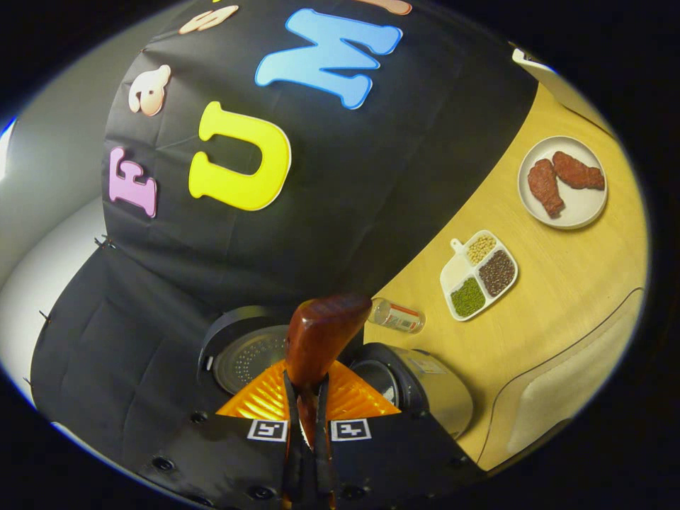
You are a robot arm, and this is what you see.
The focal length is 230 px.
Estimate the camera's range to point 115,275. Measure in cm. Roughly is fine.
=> 60 centimeters
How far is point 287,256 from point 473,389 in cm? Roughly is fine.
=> 63 centimeters
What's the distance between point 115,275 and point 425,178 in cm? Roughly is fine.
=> 120 centimeters
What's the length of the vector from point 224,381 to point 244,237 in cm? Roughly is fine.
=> 50 centimeters
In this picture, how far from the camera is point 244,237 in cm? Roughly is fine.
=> 65 centimeters
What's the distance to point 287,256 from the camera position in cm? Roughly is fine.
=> 69 centimeters
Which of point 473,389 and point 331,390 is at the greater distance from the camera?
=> point 473,389
